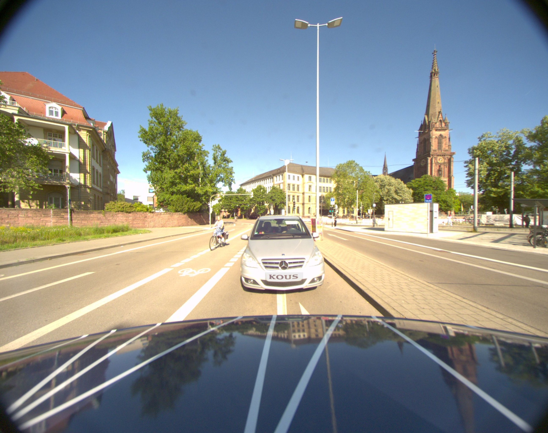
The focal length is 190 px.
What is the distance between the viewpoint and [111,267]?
275 inches

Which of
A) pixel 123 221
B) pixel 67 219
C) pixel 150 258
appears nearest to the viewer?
pixel 150 258

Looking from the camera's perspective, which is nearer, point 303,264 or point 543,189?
point 303,264

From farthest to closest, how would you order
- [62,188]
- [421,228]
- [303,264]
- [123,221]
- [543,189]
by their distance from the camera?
1. [543,189]
2. [62,188]
3. [123,221]
4. [421,228]
5. [303,264]

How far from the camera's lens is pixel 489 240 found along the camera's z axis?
14.0 m

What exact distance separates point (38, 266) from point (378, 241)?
1718 cm

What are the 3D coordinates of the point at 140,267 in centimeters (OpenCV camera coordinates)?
(-476, 174, 681)

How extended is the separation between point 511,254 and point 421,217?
9529mm

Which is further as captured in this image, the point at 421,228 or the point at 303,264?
the point at 421,228

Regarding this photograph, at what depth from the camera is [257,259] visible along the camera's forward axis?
383cm

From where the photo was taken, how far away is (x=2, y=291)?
190 inches

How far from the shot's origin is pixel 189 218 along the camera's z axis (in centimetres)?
3238

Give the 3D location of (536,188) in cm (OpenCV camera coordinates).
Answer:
(4661, -529, 3432)

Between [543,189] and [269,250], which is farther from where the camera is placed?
[543,189]

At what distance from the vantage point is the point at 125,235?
15887mm

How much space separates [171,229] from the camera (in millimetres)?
24947

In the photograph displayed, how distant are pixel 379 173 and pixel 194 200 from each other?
64.4 metres

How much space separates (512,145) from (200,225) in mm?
68479

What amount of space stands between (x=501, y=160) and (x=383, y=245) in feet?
192

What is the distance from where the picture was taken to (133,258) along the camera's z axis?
335 inches

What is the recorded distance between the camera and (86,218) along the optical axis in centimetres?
2107

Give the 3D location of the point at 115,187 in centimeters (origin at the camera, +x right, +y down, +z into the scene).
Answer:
(-4232, -820, 5107)

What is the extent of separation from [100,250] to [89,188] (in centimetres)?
2866
